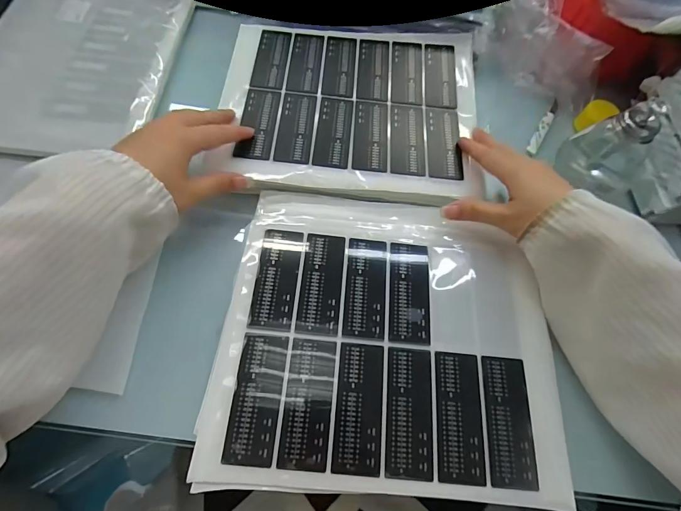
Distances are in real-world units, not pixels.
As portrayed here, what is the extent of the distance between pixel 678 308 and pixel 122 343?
407mm

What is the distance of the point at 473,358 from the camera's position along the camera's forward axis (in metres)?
0.306

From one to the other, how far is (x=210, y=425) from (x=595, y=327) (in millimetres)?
301

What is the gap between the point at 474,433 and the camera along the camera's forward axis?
0.922 feet

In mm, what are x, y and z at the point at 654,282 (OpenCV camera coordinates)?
(214, 18, 252)

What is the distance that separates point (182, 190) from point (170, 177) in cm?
1.5

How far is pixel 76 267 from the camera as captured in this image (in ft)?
0.780

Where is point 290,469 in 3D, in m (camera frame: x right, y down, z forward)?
(-0.036, 0.152, 0.263)

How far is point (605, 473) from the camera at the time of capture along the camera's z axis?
0.956 feet

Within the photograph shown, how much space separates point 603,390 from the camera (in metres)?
0.294

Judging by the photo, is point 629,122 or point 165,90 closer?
point 629,122

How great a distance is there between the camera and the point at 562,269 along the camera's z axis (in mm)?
291

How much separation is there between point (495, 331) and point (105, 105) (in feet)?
1.463

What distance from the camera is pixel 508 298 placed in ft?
1.087

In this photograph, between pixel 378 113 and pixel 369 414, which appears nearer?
pixel 369 414

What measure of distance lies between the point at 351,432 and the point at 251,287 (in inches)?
5.50

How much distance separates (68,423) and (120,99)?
1.037 ft

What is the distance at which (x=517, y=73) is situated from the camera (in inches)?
18.94

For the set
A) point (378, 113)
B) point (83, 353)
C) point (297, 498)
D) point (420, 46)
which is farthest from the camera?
point (420, 46)

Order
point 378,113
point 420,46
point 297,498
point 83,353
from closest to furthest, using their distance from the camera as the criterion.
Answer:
point 83,353
point 297,498
point 378,113
point 420,46

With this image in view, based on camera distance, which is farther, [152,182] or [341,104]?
[341,104]

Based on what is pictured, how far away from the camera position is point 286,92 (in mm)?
401

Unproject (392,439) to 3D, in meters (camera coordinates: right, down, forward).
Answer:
(0.039, 0.137, 0.276)
